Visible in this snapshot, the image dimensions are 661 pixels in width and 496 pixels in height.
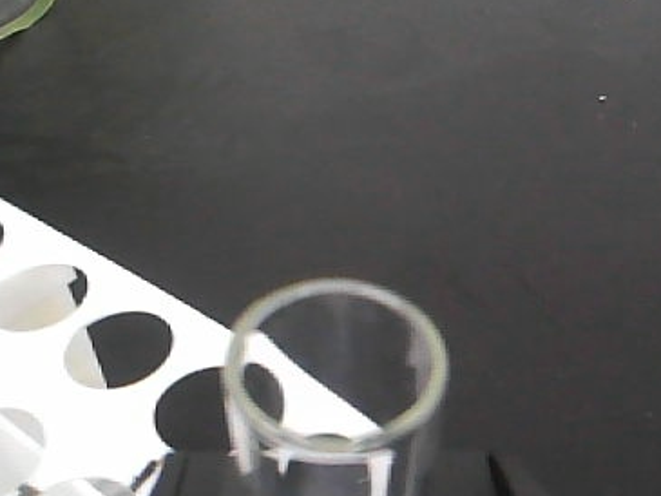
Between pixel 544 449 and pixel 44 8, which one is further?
pixel 44 8

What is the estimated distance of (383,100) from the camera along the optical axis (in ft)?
1.460

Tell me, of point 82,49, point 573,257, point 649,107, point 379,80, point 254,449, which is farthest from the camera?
point 82,49

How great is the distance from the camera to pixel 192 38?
506 mm

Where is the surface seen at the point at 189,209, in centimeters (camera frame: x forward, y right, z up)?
(38.8, -6.1, 1.7)

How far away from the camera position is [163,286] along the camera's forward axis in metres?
0.351

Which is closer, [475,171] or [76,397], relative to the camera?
[76,397]

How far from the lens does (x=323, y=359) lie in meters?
0.109

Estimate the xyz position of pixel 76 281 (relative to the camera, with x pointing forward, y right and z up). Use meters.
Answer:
(0.219, -0.062, -0.008)

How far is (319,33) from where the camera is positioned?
50.0 cm

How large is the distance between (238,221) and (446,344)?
111 millimetres

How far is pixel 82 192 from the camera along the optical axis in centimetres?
40.2

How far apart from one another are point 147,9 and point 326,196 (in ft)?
0.714

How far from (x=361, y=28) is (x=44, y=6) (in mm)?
181

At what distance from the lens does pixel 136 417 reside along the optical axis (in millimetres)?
182

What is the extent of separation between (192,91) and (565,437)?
0.268 meters

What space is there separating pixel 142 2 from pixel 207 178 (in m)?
0.189

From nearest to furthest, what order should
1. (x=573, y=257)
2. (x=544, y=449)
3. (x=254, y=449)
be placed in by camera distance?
1. (x=254, y=449)
2. (x=544, y=449)
3. (x=573, y=257)

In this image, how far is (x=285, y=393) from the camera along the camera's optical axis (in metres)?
0.119

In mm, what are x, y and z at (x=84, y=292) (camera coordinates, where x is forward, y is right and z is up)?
(217, -59, -11)

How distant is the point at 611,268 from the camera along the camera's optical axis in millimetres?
345

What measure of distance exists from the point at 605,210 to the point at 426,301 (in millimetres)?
92

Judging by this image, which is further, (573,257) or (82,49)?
(82,49)
